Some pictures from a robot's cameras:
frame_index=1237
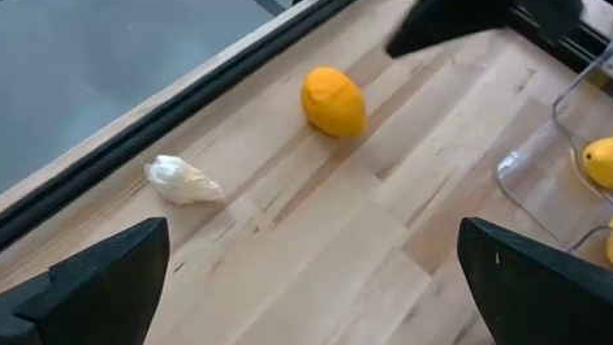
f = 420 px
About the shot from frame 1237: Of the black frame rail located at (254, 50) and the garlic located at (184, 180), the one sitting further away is the black frame rail.
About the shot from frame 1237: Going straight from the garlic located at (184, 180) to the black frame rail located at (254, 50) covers 7 inches.
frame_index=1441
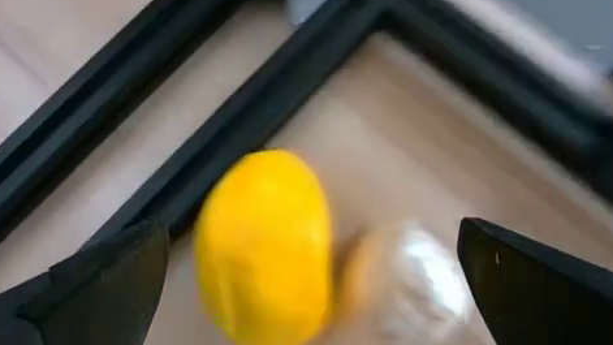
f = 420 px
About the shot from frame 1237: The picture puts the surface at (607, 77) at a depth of 22 inches.
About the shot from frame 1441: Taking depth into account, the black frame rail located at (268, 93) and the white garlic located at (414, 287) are 3 inches apart.
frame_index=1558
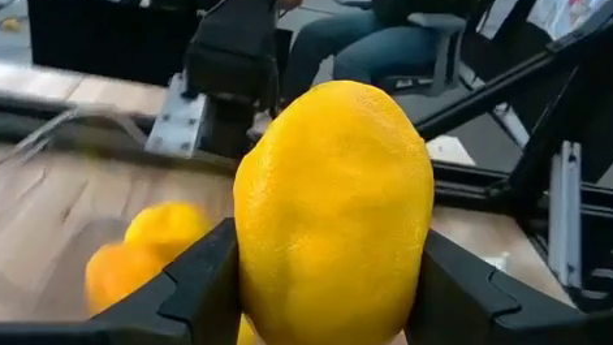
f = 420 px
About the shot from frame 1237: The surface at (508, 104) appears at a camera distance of 20 inches.
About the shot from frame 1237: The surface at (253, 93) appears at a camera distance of 18 inches.
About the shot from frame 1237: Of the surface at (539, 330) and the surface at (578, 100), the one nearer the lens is the surface at (539, 330).
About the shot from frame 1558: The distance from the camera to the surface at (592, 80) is 18 inches.
